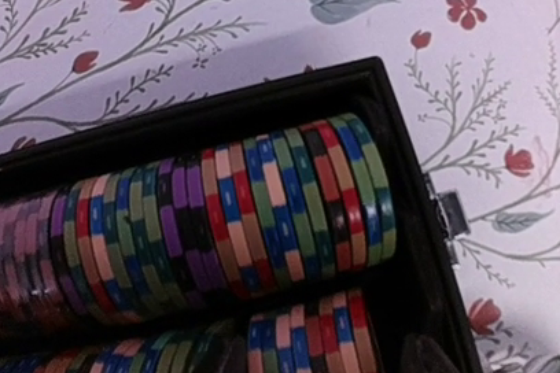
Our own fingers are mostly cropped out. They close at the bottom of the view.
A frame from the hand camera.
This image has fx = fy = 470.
- gripper-frame in-plane TCP move to the open black plastic case at <164, 119>: left 0.04 metres; up 0.04 metres
- remaining fingertip advance to the open black plastic case at <164, 119>: 0.04 metres
